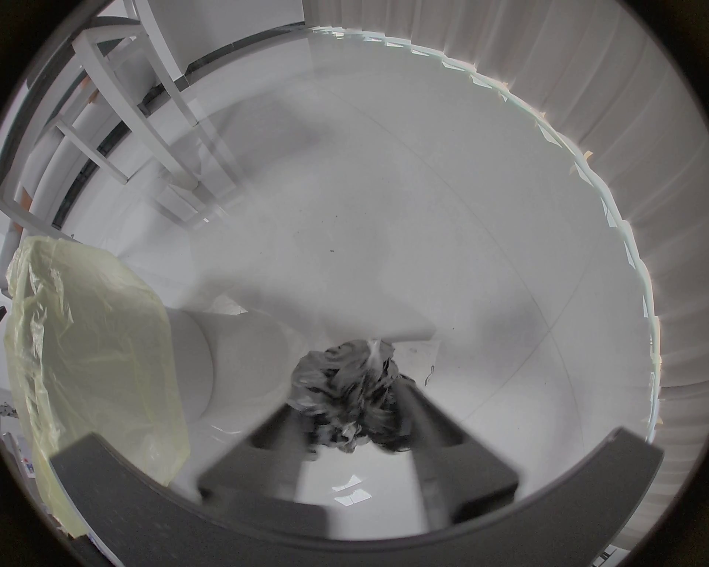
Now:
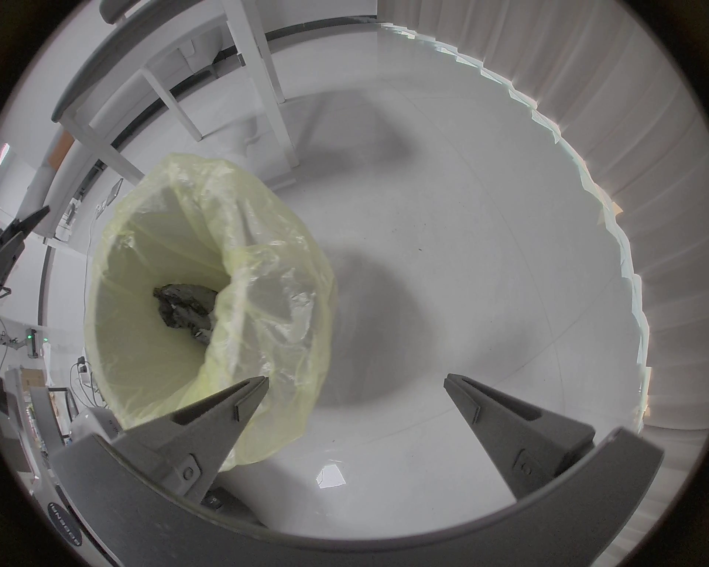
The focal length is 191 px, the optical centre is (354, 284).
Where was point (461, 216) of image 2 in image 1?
[387, 194]
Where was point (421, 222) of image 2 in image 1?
[332, 215]
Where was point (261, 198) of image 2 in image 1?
moved
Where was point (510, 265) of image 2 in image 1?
[468, 243]
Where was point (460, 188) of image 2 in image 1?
[383, 162]
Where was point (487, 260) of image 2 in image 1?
[432, 244]
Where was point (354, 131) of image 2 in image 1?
[257, 133]
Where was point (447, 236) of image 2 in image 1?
[368, 225]
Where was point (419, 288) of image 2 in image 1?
[336, 304]
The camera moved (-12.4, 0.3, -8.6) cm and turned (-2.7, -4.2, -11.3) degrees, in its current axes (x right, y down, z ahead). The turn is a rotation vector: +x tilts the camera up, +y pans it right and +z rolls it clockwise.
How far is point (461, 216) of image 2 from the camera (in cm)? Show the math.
Same point in image 1: (387, 194)
Lens distortion: too large to triangulate
Depth: about 35.7 cm
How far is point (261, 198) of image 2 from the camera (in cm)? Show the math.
Same point in image 1: it moved, so can't triangulate
Depth: about 10.6 cm
